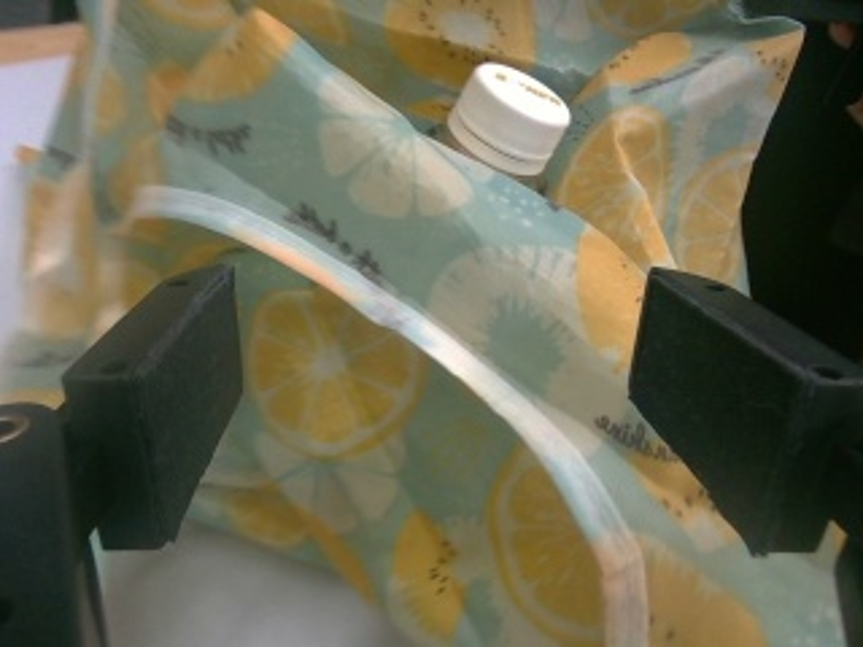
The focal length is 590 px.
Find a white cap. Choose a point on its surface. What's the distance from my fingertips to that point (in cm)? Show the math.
Where the fingertips would meet: pixel (425, 298), depth ≈ 10.8 cm
White cap: pixel (508, 119), depth ≈ 15.1 cm
Forward = object depth - fingertip depth = 15.1 - 10.8 = 4.3 cm
Right of the fingertips ≈ 2.4 cm
Down from the fingertips ≈ -4.8 cm
Total distance = √(forward² + right² + down²) = √(4.3² + 2.4² + (-4.8)²) = 6.9 cm
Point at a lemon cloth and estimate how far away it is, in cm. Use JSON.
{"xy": [440, 462], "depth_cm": 13.5}
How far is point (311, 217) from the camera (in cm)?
13.1
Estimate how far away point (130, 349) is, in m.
0.07
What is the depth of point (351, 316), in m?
0.13
